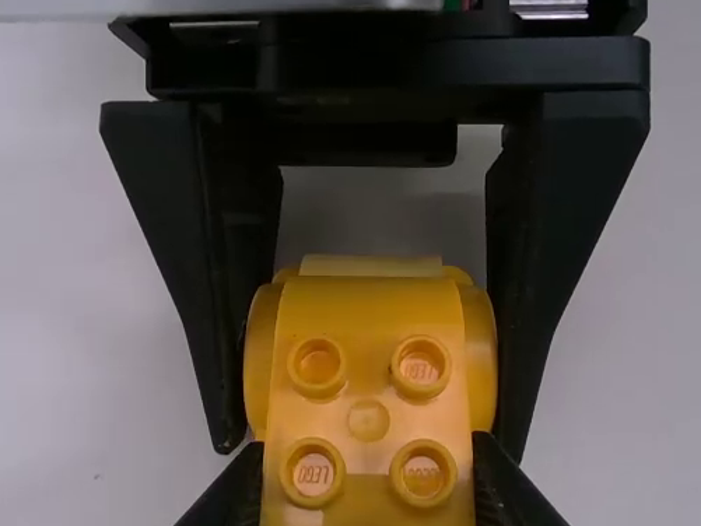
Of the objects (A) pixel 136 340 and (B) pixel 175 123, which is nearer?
(B) pixel 175 123

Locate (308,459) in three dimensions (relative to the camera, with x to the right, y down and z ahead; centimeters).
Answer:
(-0.6, 3.0, 8.2)

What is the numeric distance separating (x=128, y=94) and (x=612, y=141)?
0.167 metres

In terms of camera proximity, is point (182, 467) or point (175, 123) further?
point (182, 467)

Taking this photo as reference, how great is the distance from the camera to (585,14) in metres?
0.095

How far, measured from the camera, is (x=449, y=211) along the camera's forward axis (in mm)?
168

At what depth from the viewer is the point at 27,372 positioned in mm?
148

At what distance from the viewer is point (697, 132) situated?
179 mm

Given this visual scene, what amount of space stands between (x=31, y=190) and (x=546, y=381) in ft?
0.546

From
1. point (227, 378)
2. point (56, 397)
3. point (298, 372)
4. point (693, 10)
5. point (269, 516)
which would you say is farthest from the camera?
point (693, 10)

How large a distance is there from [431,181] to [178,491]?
114mm

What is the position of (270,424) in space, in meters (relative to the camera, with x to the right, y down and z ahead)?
(-0.013, 0.026, 0.086)

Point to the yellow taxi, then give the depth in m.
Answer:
(368, 420), 0.084 m

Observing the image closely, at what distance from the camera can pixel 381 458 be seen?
3.23 inches

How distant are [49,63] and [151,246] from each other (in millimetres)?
140

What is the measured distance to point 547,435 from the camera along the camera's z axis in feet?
0.444

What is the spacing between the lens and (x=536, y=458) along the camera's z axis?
13.3cm

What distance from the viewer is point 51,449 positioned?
138 millimetres
